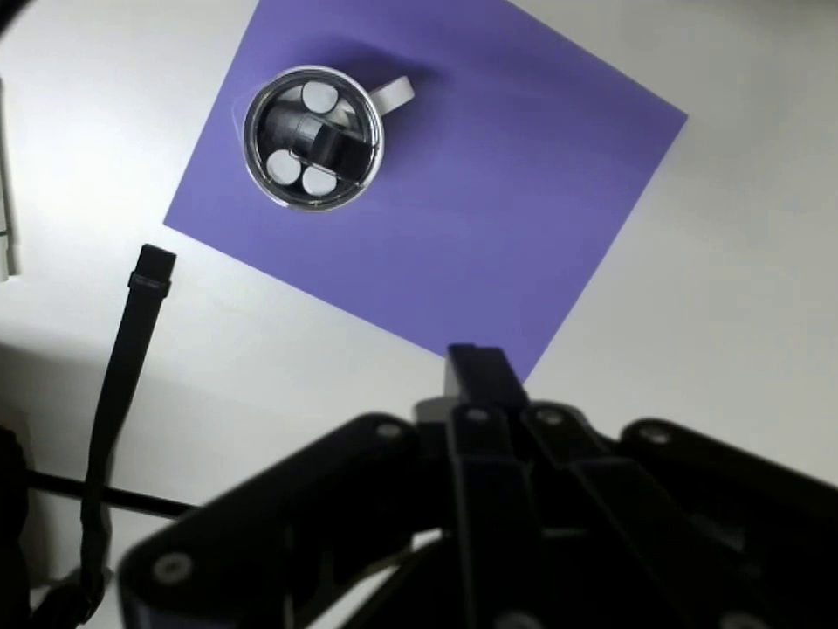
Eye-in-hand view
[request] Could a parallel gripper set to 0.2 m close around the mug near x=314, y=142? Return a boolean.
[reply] True
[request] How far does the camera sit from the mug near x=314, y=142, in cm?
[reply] About 38.8 cm.
